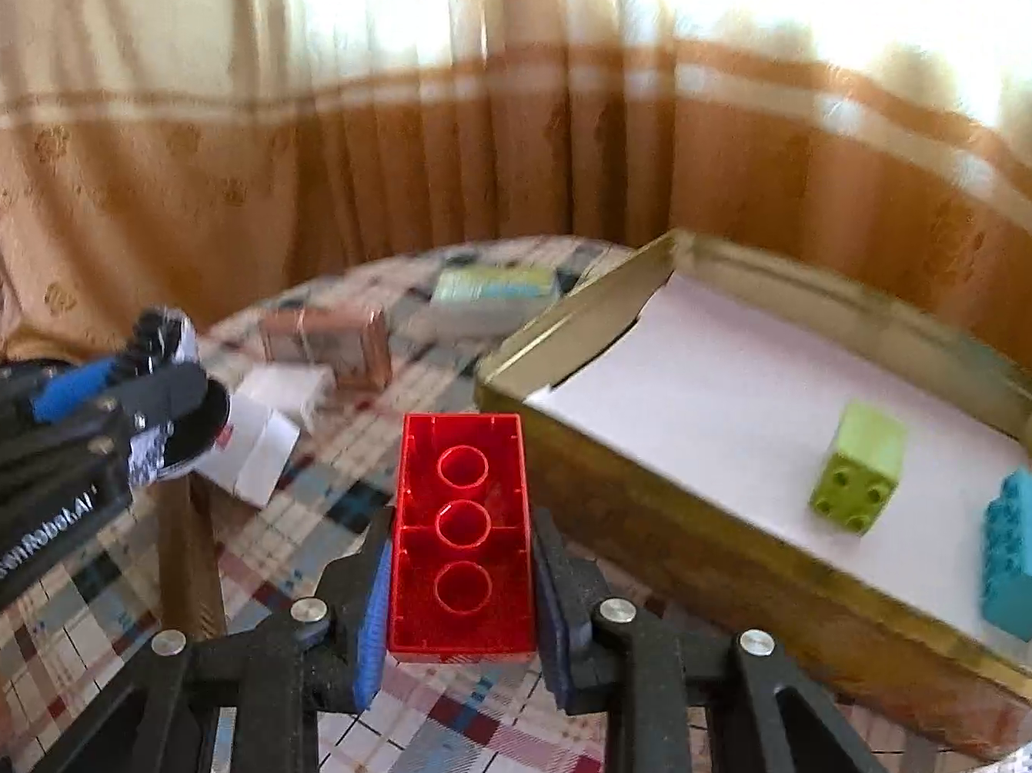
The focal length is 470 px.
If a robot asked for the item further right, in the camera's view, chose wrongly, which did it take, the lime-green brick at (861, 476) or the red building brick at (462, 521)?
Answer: the red building brick
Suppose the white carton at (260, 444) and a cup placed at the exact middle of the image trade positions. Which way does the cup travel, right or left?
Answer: left
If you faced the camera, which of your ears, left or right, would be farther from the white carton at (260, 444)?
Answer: left
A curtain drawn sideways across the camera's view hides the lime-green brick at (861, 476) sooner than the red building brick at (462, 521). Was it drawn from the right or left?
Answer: right
